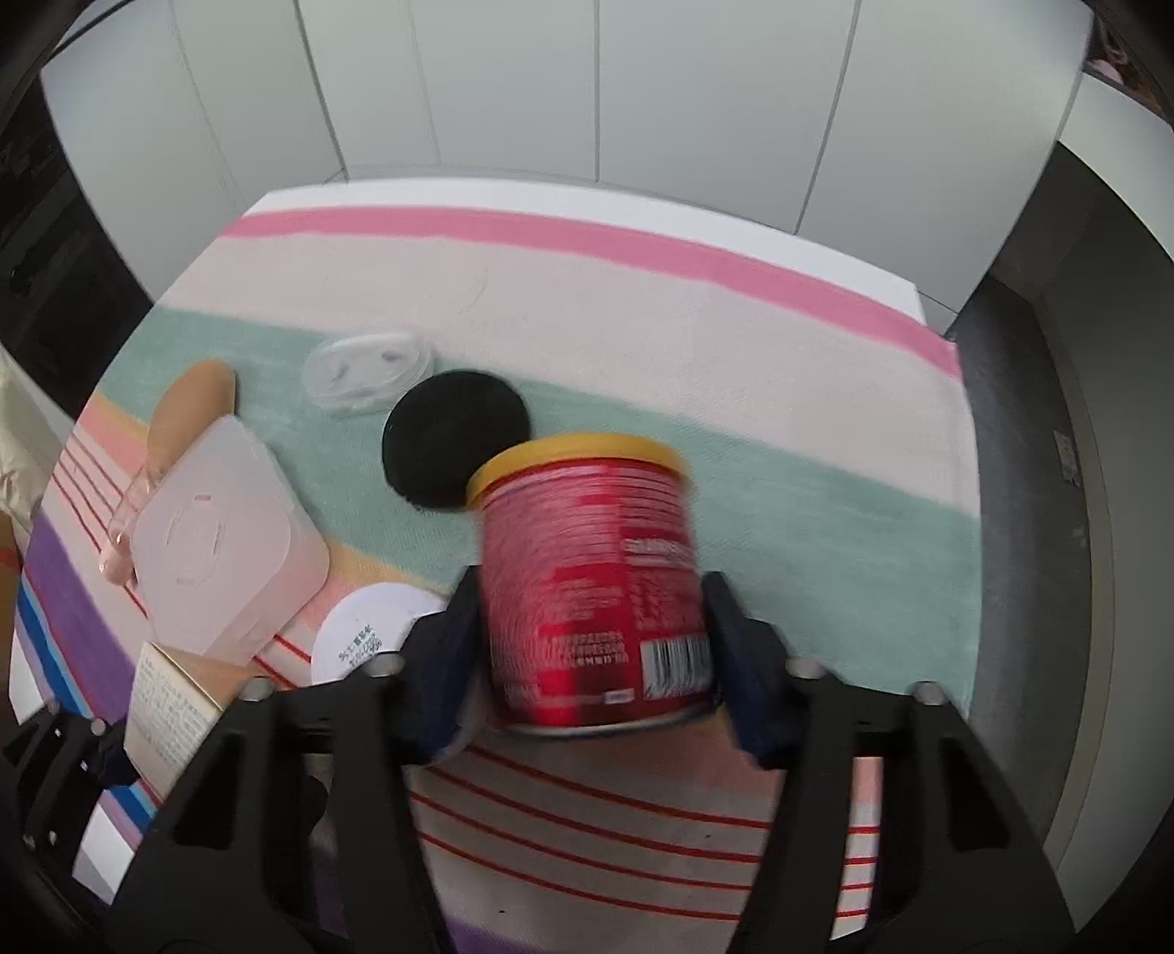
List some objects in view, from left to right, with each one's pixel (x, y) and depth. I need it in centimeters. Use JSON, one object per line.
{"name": "white round container", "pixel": [371, 620], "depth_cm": 11.4}
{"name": "black round object", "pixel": [448, 425], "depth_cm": 15.1}

